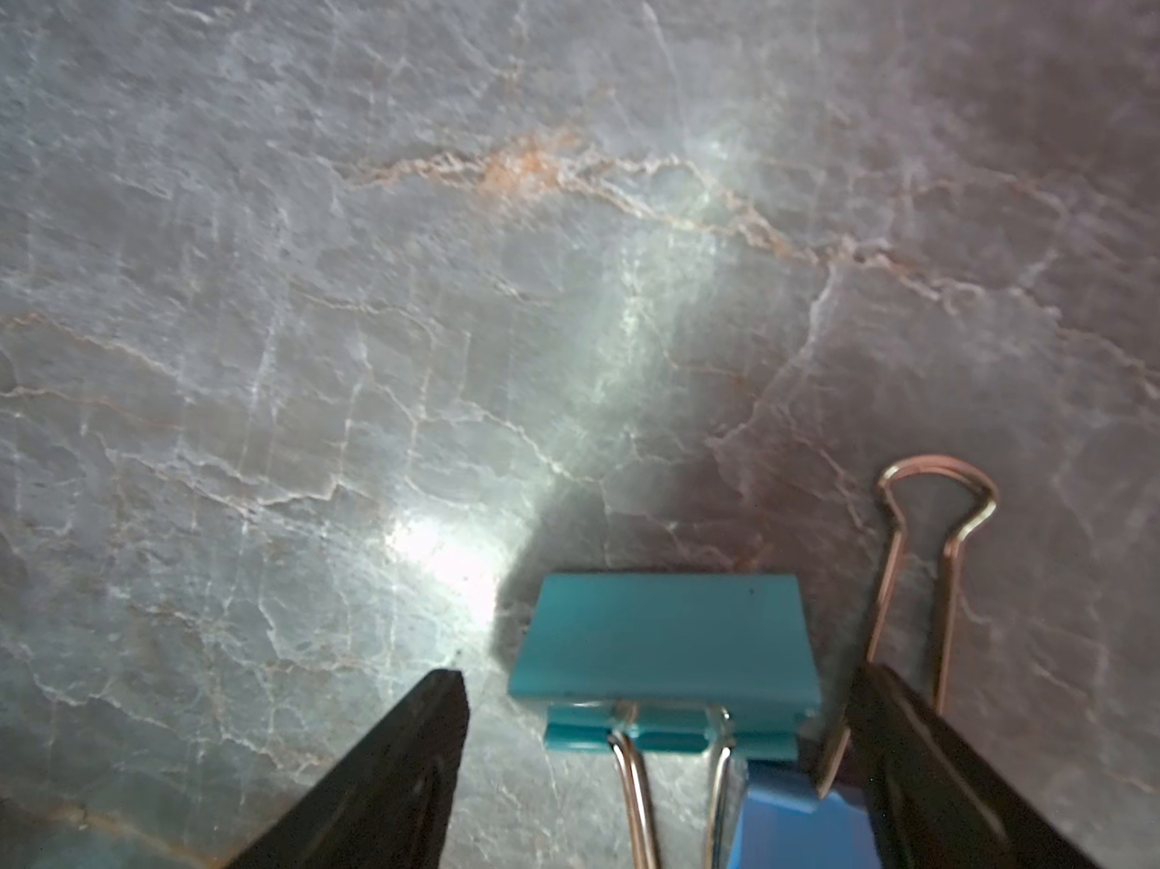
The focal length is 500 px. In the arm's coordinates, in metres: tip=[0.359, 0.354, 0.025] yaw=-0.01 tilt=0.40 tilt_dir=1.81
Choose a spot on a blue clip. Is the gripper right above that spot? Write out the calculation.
Blue clip: at (782, 823)
Where the gripper would land: (652, 701)
Gap right in the image ~ 0.026 m
Gap up in the image ~ -0.027 m
Image right, in the arm's axes = (cos(yaw), sin(yaw)) = (cos(-0.01), sin(-0.01)) = (1.000, -0.010)
Image up, in the arm's axes = (-sin(yaw), cos(yaw)) = (0.010, 1.000)
Move = gap right * image right + gap up * image up = 0.026 * (1.000, -0.010) + (-0.027) * (0.010, 1.000) = (0.026, -0.027) m
Goal = tip + move = (0.359, 0.354) + (0.026, -0.027) = (0.385, 0.327) m
Distance to move = sqrt(0.026**2 + (-0.027)**2) = 0.037 m
Lined up (within 0.02 m)? 0.037 >= 0.02, so no
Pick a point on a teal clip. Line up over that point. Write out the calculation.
Teal clip: at (662, 642)
Where the gripper would land: (652, 701)
Gap right in the image ~ 0.003 m
Gap up in the image ~ 0.013 m
Image right, in the arm's axes = (cos(yaw), sin(yaw)) = (cos(-0.01), sin(-0.01)) = (1.000, -0.010)
Image up, in the arm's axes = (-sin(yaw), cos(yaw)) = (0.010, 1.000)
Move = gap right * image right + gap up * image up = 0.003 * (1.000, -0.010) + 0.013 * (0.010, 1.000) = (0.003, 0.013) m
Goal = tip + move = (0.359, 0.354) + (0.003, 0.013) = (0.362, 0.367) m
Distance to move = sqrt(0.003**2 + 0.013**2) = 0.013 m
Lined up to begin with (within 0.02 m)? 0.013 < 0.02, so yes
